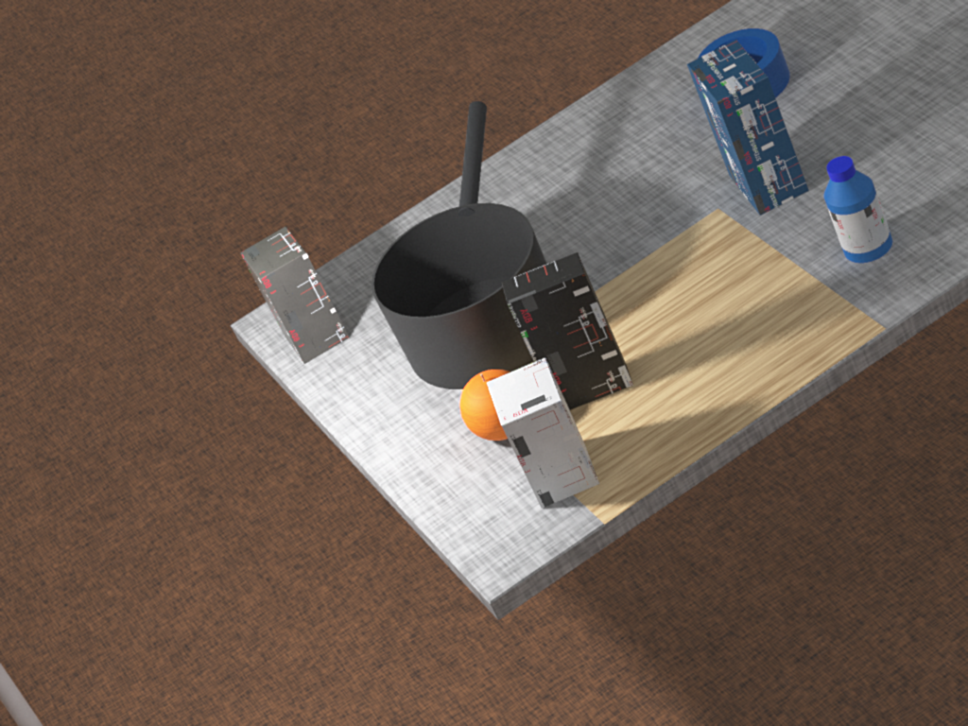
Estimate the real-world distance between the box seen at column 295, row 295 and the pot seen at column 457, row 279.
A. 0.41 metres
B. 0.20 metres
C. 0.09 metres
B.
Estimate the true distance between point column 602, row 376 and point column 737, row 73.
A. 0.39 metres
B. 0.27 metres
A.
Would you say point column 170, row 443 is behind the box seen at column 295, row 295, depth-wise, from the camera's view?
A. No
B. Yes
B.
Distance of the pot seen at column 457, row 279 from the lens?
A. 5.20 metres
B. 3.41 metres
B.
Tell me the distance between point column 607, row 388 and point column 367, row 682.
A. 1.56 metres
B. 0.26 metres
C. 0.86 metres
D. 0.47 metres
C.
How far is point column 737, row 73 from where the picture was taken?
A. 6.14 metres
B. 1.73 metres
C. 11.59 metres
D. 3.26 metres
D.
